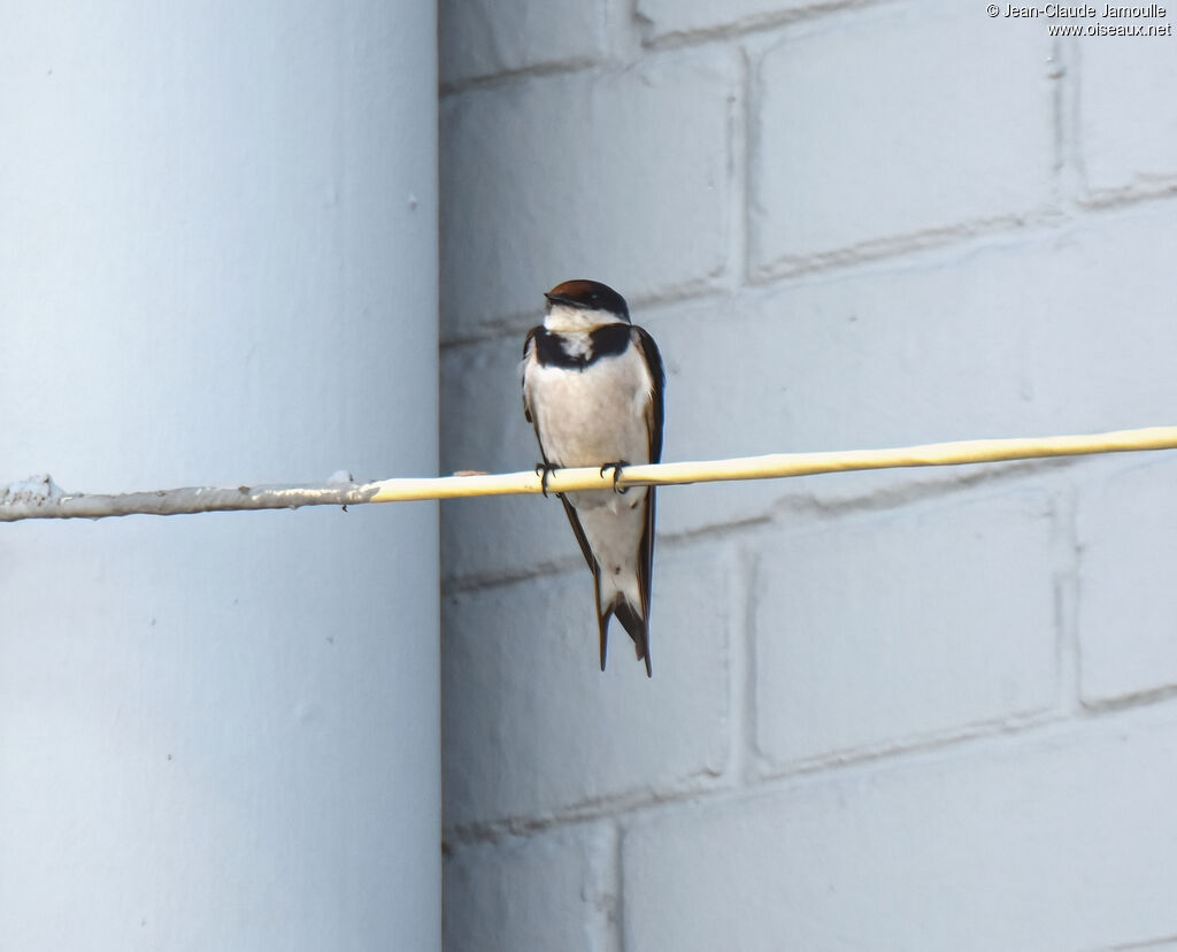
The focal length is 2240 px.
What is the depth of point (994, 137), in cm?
79.0
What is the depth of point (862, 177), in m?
0.804
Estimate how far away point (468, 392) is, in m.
0.843
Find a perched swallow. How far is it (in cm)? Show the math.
Position in the image: (604, 432)
Edge pixels: (579, 281), (646, 672)
Size in the image = sqrt((646 - 579)**2 + (672 - 281)**2) = 397 px
Real size ~ 14.5 cm
Depth = focal length * real size / size in the image = 2240 * 14.5 / 397 = 81.8 cm
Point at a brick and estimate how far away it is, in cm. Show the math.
Position in the image: (905, 624)
Edge pixels: (756, 686), (1061, 557)
Size in the image = sqrt((1061 - 756)**2 + (686 - 557)**2) = 331 px
Real size ~ 11.5 cm
Depth = focal length * real size / size in the image = 2240 * 11.5 / 331 = 77.8 cm
